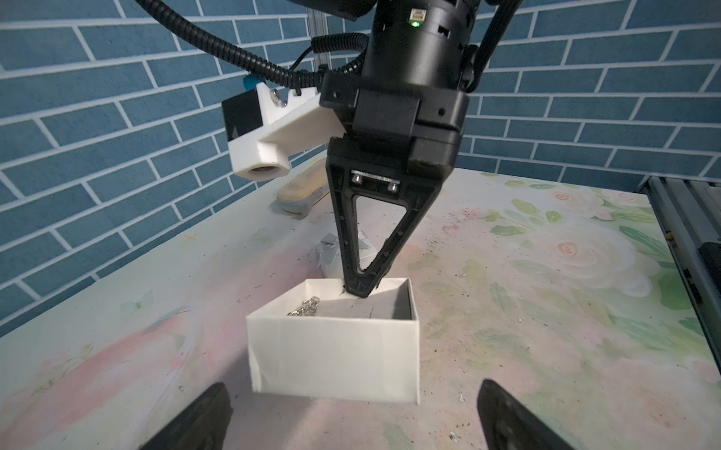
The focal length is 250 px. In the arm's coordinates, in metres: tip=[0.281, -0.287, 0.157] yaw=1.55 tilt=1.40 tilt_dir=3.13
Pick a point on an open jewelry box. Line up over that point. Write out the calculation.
Open jewelry box: pixel (335, 350)
Going straight down, the gripper lands at: (352, 384)
Offset right in the picture ≈ -0.006 m
Offset up in the picture ≈ 0.005 m
Picture right, in the arm's axes = (cos(yaw), sin(yaw)) = (cos(1.55), sin(1.55)) = (0.021, 1.000)
Picture up, in the arm's axes = (-sin(yaw), cos(yaw)) = (-1.000, 0.021)
Move = offset right * picture right + offset up * picture up = -0.006 * (0.021, 1.000) + 0.005 * (-1.000, 0.021) = (-0.005, -0.006) m
Goal = tip + move = (0.281, -0.287) + (-0.005, -0.006) = (0.276, -0.293) m
Distance to move = sqrt((-0.005)^2 + (-0.006)^2) = 0.008 m
Lined up already (within 0.02 m)? 0.008 < 0.02, so yes
